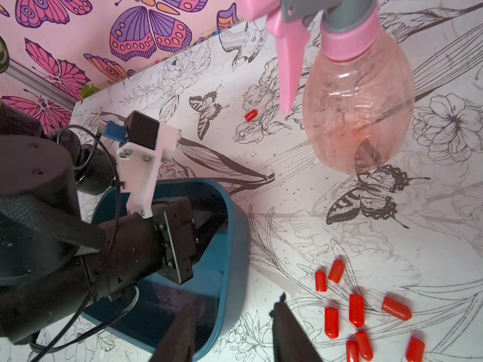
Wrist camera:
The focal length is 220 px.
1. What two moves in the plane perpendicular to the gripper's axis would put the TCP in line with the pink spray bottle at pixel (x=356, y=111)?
Right 8.5 cm, then up 6.6 cm
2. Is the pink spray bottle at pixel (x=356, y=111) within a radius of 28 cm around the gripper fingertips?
Yes
